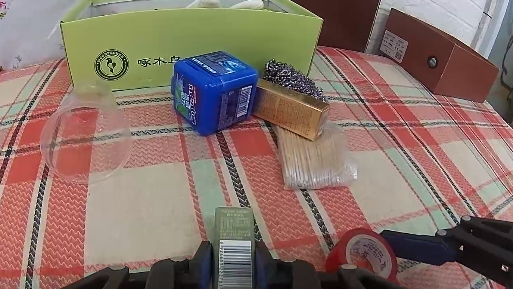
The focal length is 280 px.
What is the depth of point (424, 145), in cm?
29.3
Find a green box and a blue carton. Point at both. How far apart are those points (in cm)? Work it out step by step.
Green box: at (123, 39), depth ~ 23.3 cm
Blue carton: at (214, 86), depth ~ 20.7 cm
Gap across the image ~ 11.4 cm
Depth gap = 23.3 - 20.7 = 2.6 cm
Straight-line distance = sqrt(gap across the image**2 + depth gap**2) = sqrt(11.4**2 + 2.6**2) = 11.7 cm
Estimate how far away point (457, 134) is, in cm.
33.4
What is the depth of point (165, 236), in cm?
17.4
